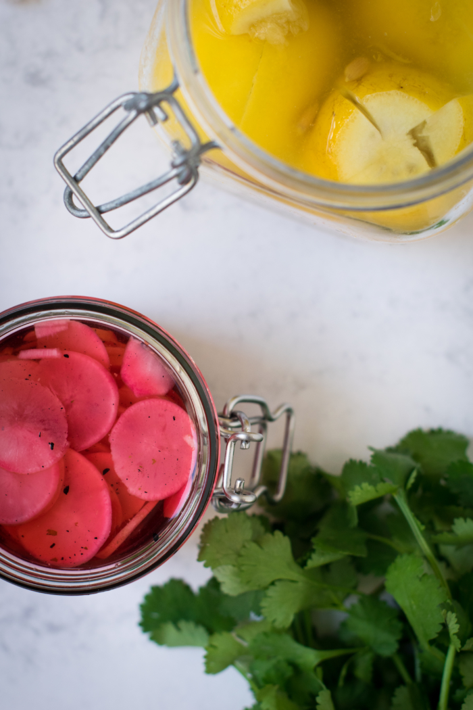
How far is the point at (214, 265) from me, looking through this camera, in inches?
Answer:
Approximately 11.4 inches.
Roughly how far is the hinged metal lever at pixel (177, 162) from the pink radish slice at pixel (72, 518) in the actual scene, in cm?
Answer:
Best guess: 11.5 centimetres.
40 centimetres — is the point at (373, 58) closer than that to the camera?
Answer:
yes
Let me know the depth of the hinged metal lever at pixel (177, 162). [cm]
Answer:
Roughly 19.7 centimetres from the viewpoint.
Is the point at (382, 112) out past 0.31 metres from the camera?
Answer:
no
